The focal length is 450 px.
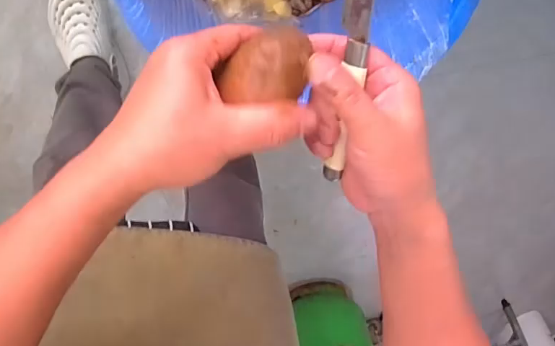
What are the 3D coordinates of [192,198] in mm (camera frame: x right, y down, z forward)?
(-120, 37, 624)

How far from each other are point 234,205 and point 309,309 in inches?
31.26

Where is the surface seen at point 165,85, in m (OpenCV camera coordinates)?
(-0.061, -0.049, 0.236)

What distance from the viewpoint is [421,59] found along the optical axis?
0.495 meters

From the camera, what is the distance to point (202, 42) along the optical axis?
9.70 inches

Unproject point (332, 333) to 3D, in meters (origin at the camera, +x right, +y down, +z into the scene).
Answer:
(0.167, 0.447, 1.199)

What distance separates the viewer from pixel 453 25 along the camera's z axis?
0.471 m

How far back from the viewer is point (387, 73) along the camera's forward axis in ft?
0.919

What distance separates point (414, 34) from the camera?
509 mm

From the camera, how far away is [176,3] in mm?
500

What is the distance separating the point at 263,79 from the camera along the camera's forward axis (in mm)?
253

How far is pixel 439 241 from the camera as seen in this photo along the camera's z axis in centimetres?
28.3

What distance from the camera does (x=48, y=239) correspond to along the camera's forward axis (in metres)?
0.214
